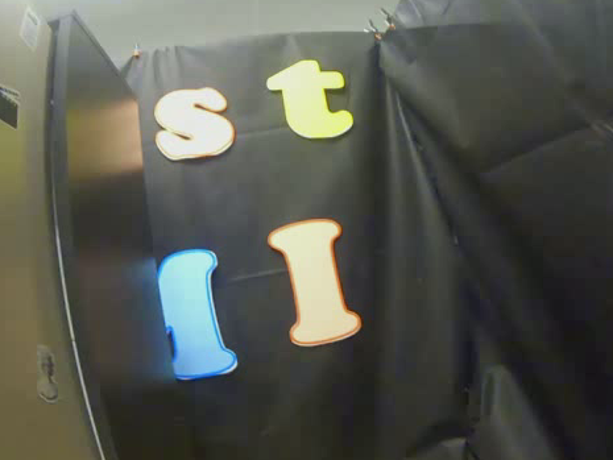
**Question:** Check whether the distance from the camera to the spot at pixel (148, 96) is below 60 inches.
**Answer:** yes

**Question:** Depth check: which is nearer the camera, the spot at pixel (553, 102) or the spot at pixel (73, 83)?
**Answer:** spot at pixel (73, 83)

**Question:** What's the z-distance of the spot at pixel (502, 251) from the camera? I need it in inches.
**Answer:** 26.8

